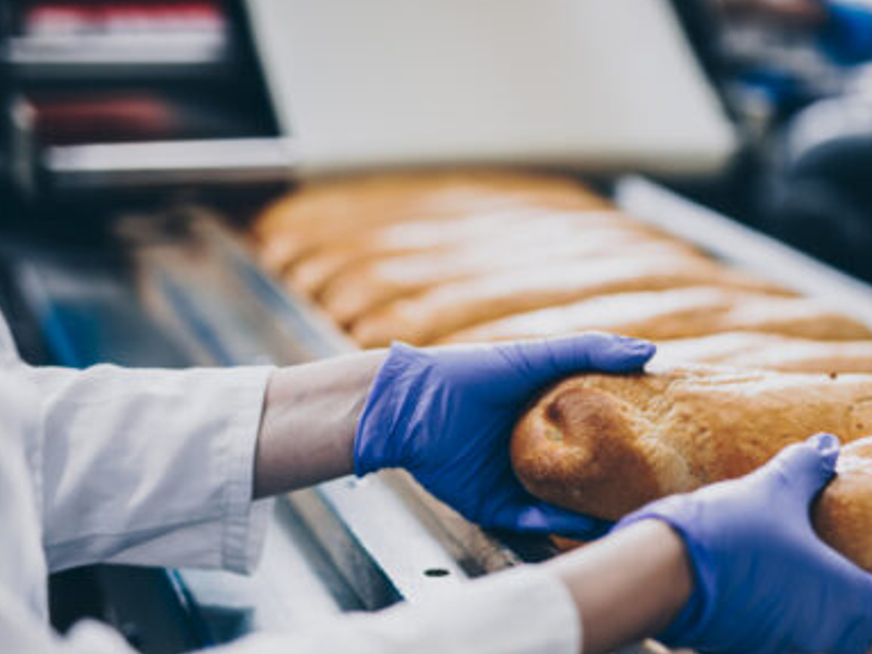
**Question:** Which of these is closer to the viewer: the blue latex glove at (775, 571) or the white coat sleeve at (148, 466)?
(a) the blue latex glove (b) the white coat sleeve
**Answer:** (a)

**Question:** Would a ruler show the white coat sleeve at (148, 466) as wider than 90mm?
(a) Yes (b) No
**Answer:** (a)

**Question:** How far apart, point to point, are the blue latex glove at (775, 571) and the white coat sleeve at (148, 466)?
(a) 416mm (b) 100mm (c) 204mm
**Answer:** (a)

